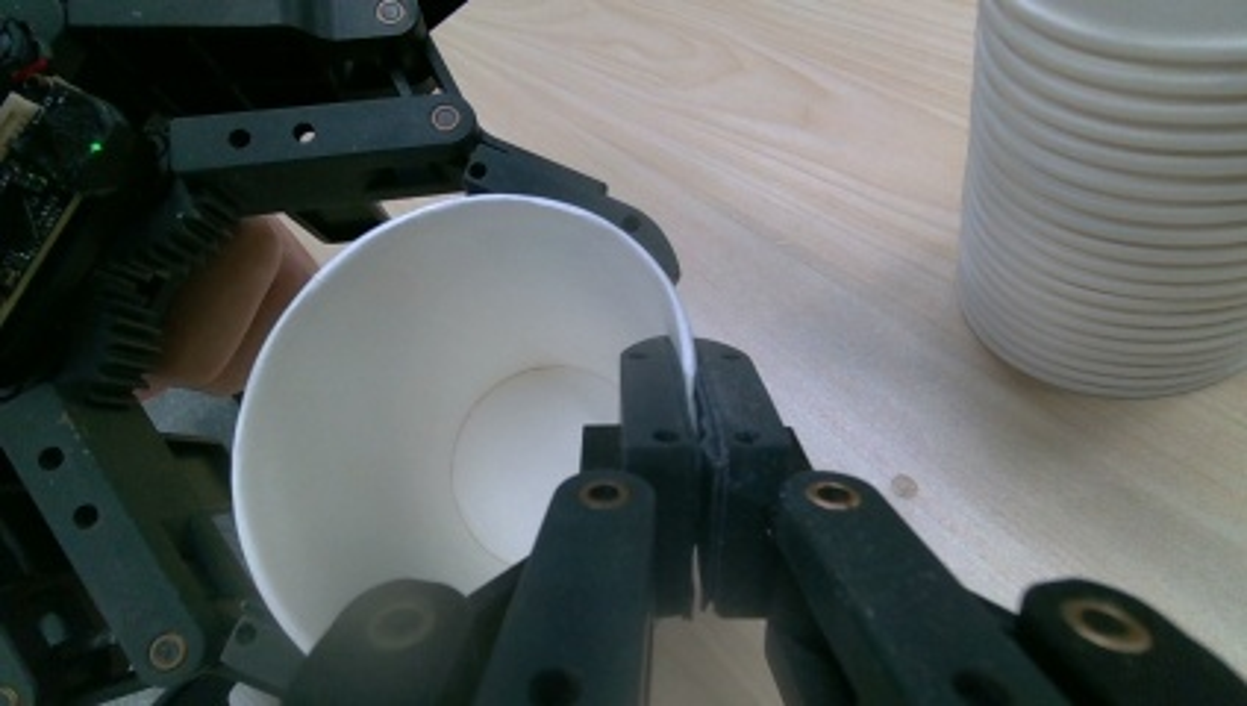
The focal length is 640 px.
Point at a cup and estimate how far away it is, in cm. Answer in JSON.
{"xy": [433, 378], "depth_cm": 12.5}
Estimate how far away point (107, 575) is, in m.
0.097
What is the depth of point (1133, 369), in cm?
14.7
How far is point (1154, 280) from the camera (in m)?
0.122
